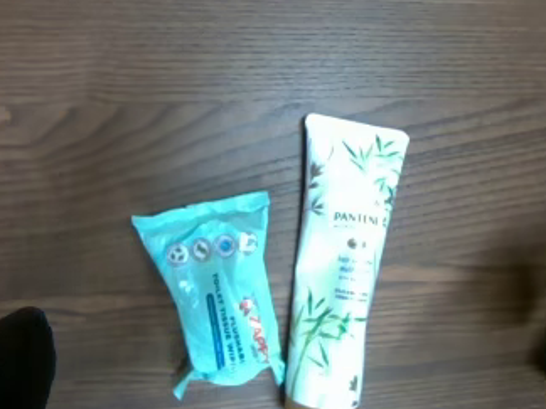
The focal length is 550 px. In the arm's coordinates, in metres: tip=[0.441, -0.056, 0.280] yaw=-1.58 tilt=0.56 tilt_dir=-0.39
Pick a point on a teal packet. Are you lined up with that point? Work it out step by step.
Teal packet: at (203, 238)
Spot straight below the gripper: (234, 221)
Gap right in the picture ≈ -0.020 m
Gap up in the picture ≈ -0.010 m
Picture right, in the arm's axes = (cos(yaw), sin(yaw)) = (cos(-1.58), sin(-1.58)) = (-0.009, -1.000)
Picture up, in the arm's axes = (-sin(yaw), cos(yaw)) = (1.000, -0.009)
Move = gap right * picture right + gap up * picture up = -0.020 * (-0.009, -1.000) + (-0.010) * (1.000, -0.009) = (-0.010, 0.020) m
New position = tip + move = (0.441, -0.056) + (-0.010, 0.020) = (0.431, -0.036) m
Length of the move = sqrt((-0.010)^2 + 0.020^2) = 0.022 m
Lined up (within 0.02 m)? 0.022 >= 0.02, so no
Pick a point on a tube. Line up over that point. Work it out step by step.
Tube: at (356, 150)
Spot straight below the gripper: (234, 221)
Gap right in the picture ≈ 0.082 m
Gap up in the picture ≈ 0.048 m
Picture right, in the arm's axes = (cos(yaw), sin(yaw)) = (cos(-1.58), sin(-1.58)) = (-0.009, -1.000)
Picture up, in the arm's axes = (-sin(yaw), cos(yaw)) = (1.000, -0.009)
Move = gap right * picture right + gap up * picture up = 0.082 * (-0.009, -1.000) + 0.048 * (1.000, -0.009) = (0.047, -0.082) m
New position = tip + move = (0.441, -0.056) + (0.047, -0.082) = (0.488, -0.138) m
Length of the move = sqrt(0.047^2 + (-0.082)^2) = 0.095 m
Lined up already (within 0.02 m)? 0.095 >= 0.02, so no
